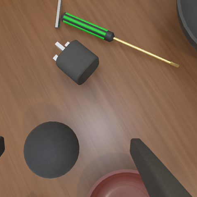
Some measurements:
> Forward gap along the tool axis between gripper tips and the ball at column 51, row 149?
2.3 cm
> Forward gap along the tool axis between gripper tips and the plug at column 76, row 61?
7.7 cm
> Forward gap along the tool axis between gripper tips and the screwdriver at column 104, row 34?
10.9 cm
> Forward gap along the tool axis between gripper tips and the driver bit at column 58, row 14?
13.6 cm
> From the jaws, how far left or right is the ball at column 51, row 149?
1.6 cm to the left
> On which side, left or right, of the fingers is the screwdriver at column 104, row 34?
right
